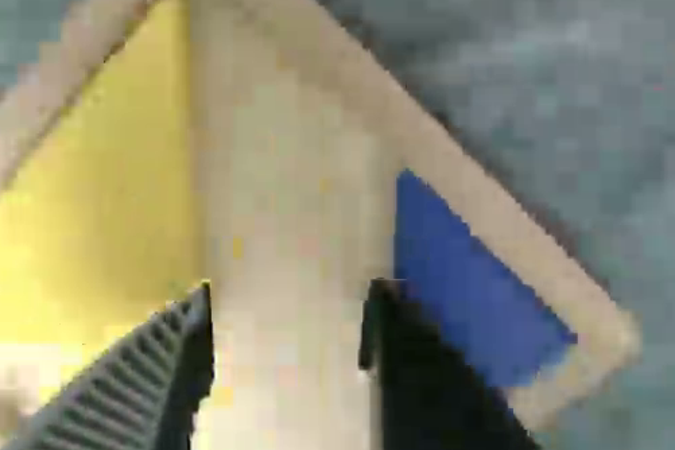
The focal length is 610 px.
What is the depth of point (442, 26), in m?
0.11
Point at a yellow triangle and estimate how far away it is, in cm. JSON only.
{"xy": [88, 196], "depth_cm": 12.3}
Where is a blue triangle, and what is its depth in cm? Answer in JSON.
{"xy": [465, 290], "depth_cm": 12.2}
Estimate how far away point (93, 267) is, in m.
0.13
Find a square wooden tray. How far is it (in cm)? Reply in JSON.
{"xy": [290, 47], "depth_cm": 11.3}
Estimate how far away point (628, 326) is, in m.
0.12
